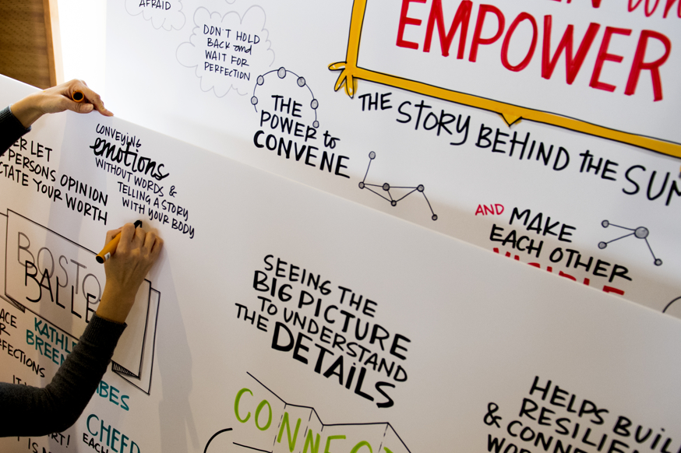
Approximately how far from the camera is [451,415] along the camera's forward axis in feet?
3.08

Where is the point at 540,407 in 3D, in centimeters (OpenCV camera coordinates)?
(30, 27, 88)

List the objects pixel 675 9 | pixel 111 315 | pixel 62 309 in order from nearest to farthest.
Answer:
pixel 675 9 → pixel 111 315 → pixel 62 309

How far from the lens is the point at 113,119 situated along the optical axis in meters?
1.15

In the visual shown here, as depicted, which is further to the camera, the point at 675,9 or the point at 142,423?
the point at 142,423

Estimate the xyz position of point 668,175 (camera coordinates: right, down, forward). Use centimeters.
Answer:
(50, -8, 94)

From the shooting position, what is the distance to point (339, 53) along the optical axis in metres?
1.15

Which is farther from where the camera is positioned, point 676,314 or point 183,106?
point 183,106

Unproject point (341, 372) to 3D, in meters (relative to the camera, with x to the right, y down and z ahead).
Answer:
(0.00, 0.26, 1.02)

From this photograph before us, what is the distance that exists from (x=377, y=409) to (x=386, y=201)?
0.41 meters

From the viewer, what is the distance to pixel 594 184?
0.99m

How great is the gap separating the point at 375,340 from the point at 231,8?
78 cm

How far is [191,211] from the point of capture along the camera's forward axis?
1.09 meters

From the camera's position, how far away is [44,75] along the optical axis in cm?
203

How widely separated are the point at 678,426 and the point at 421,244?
1.38 ft

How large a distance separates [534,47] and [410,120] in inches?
9.6

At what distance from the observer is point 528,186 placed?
1.03 metres

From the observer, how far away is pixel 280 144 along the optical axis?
126 cm

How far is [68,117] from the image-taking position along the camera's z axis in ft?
3.94

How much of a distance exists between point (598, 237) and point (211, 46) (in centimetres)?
89

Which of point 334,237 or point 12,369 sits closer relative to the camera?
point 334,237

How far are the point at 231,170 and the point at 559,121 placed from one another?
567 mm

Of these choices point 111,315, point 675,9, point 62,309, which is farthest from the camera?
point 62,309
